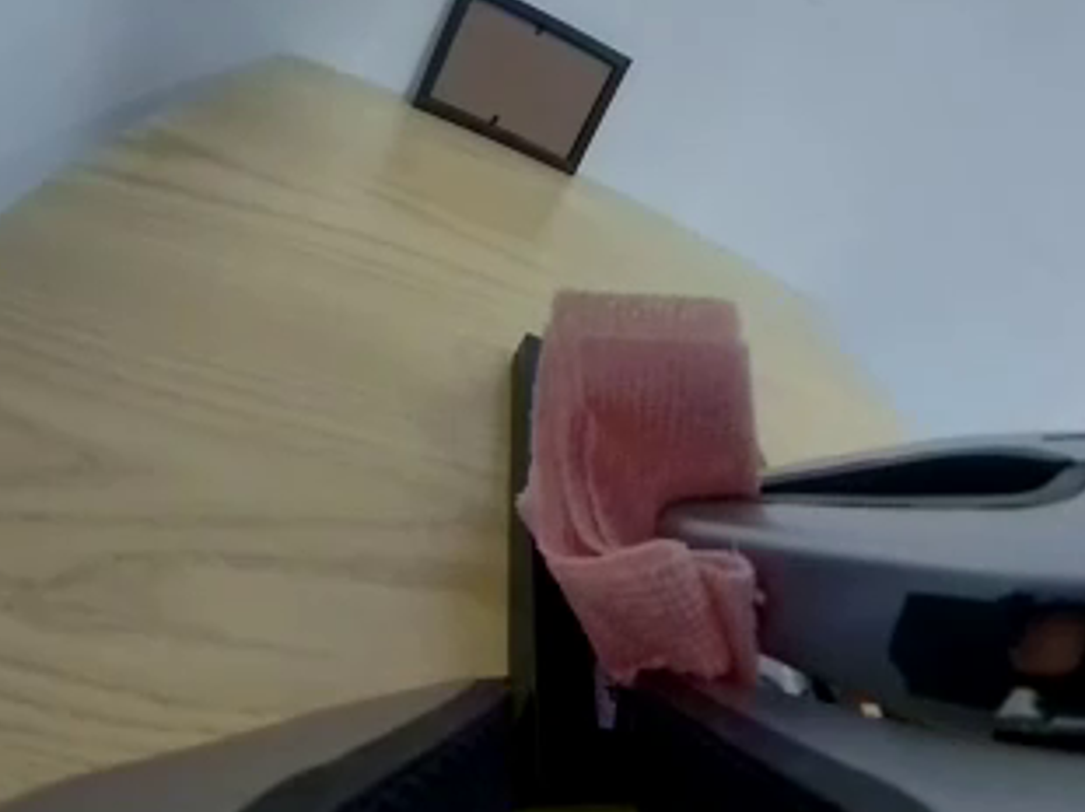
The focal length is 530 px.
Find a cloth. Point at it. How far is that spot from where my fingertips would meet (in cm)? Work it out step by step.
Where the fingertips would meet: pixel (601, 653), depth ≈ 11.0 cm
Cloth: pixel (642, 460), depth ≈ 11.3 cm
Forward = object depth − fingertip depth = 11.3 − 11.0 = 0.3 cm
Right of the fingertips ≈ 0.9 cm
Down from the fingertips ≈ -4.3 cm
Distance = √(forward² + right² + down²) = √(0.3² + 0.9² + (-4.3)²) = 4.4 cm
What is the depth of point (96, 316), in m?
0.122
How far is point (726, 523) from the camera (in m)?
0.101
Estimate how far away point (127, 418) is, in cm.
10.9
